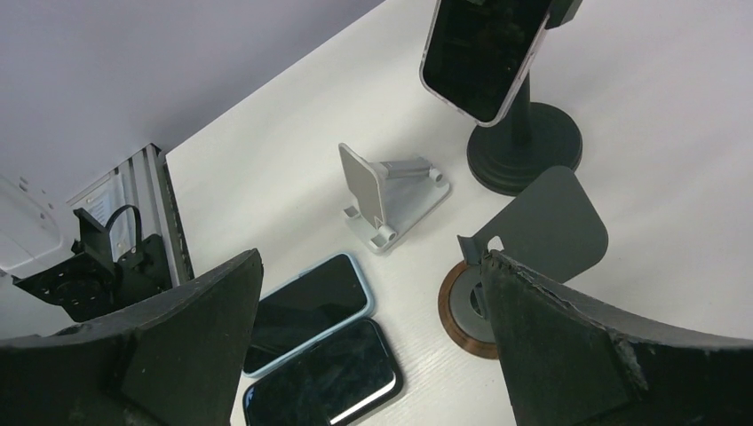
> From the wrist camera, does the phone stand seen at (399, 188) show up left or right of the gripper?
right
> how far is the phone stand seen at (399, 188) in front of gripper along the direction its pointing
20.8 centimeters
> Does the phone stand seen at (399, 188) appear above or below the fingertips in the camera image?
above
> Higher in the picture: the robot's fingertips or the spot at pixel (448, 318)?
the robot's fingertips
